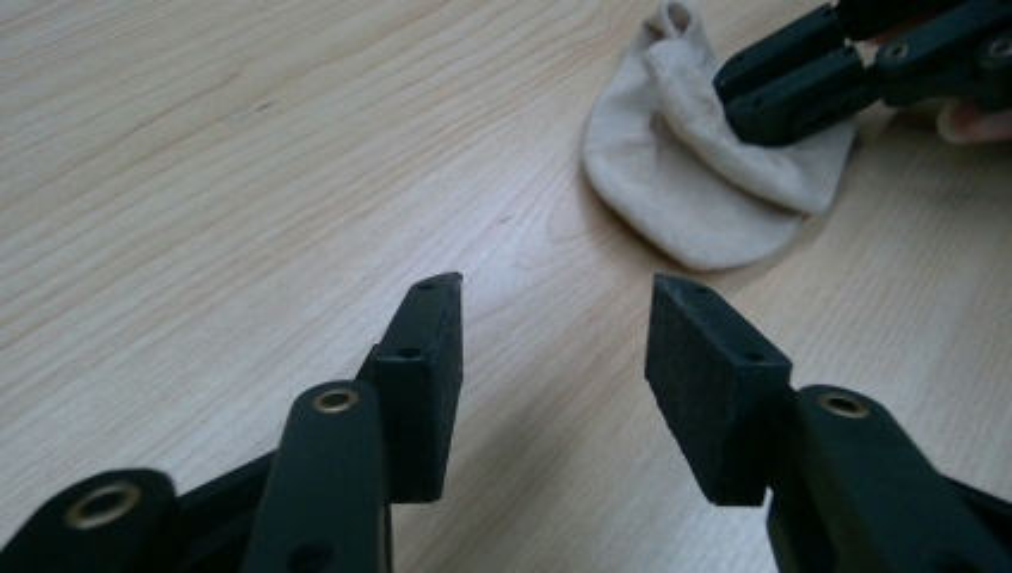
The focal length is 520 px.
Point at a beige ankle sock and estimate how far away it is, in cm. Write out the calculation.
Pixel: (714, 196)
Endpoints: (612, 83), (802, 219)
Apparent size = sqrt((802 - 612)**2 + (219 - 83)**2) = 234 px
Actual size ~ 8.2 cm
Depth = focal length * actual size / apparent size = 520 * 8.2 / 234 = 18.2 cm
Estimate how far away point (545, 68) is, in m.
0.204
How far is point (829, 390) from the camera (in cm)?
7.1
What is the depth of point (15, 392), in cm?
12.9
